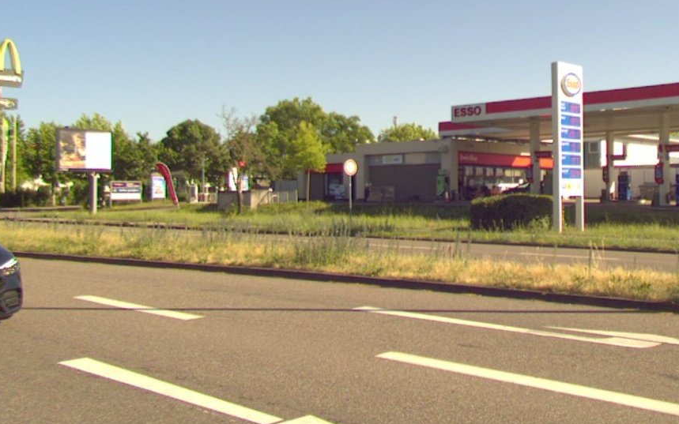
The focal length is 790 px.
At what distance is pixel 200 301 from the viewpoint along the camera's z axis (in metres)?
10.8

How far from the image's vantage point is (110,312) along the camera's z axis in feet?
33.2

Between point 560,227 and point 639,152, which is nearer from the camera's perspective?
point 560,227

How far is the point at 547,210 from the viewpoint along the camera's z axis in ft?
100

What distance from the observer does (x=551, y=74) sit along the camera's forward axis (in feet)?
95.9

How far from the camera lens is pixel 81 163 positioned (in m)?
55.8

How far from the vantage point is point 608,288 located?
9392mm

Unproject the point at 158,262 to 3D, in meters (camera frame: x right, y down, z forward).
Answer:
(-3.38, 0.92, 15.61)

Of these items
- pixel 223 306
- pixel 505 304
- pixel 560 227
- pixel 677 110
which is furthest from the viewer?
pixel 677 110

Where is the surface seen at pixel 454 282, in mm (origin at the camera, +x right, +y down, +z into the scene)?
(1631, 961, 10993)

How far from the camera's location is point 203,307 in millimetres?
10263

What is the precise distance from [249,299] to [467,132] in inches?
1673

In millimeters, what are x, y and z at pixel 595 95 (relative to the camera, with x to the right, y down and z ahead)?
(12532, -5563, 37155)

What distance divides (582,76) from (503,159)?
27195mm

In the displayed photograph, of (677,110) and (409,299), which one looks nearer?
(409,299)

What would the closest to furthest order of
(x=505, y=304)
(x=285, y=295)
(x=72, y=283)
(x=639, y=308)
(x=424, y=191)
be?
(x=639, y=308), (x=505, y=304), (x=285, y=295), (x=72, y=283), (x=424, y=191)

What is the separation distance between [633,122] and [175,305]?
38291 millimetres

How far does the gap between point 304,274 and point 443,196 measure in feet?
130

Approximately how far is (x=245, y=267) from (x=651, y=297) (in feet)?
23.9

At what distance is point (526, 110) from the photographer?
132 ft

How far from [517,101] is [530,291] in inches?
1269

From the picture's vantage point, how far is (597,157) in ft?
217

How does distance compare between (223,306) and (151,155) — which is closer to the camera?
(223,306)
